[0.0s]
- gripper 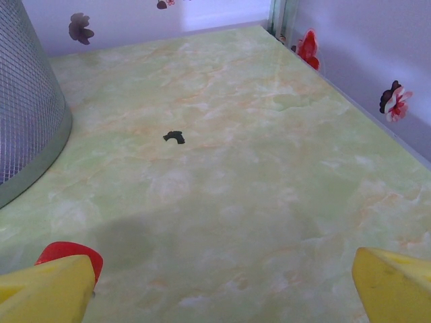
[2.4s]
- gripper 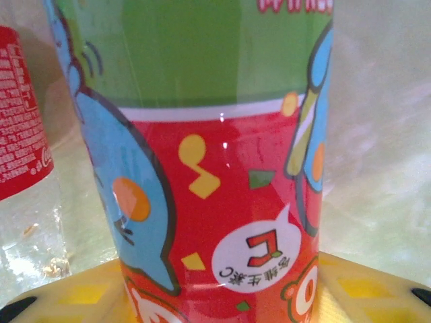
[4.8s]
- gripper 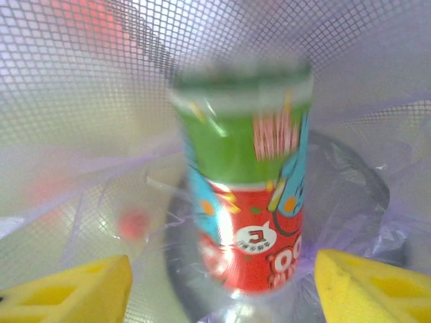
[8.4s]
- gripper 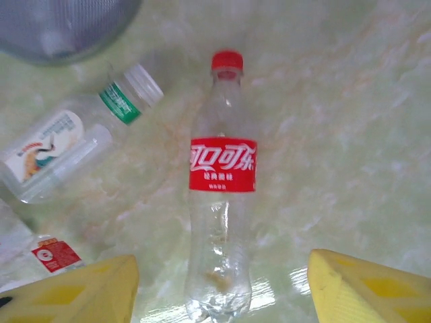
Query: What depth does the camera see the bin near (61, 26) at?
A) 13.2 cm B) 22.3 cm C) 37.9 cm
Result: B) 22.3 cm
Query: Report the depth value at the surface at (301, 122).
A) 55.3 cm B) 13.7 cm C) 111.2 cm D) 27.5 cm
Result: D) 27.5 cm
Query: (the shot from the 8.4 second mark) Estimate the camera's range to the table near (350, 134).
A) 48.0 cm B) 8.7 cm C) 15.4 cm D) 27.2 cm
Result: D) 27.2 cm
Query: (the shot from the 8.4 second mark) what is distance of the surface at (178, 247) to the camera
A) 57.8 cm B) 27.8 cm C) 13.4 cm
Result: B) 27.8 cm
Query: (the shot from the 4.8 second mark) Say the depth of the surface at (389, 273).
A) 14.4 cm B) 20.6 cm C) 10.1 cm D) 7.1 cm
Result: D) 7.1 cm
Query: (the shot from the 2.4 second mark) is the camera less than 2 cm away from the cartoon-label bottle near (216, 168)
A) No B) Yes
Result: A) No
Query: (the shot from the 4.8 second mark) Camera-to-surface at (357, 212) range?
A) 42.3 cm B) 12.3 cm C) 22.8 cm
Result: C) 22.8 cm
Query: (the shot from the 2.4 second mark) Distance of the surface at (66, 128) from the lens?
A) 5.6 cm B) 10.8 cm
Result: B) 10.8 cm
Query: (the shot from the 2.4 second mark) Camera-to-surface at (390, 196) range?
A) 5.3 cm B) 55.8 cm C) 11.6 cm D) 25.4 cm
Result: C) 11.6 cm
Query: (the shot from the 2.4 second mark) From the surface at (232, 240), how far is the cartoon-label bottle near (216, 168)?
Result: 1.6 cm
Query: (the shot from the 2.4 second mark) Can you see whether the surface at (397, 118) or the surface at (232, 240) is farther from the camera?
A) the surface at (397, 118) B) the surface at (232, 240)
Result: A) the surface at (397, 118)
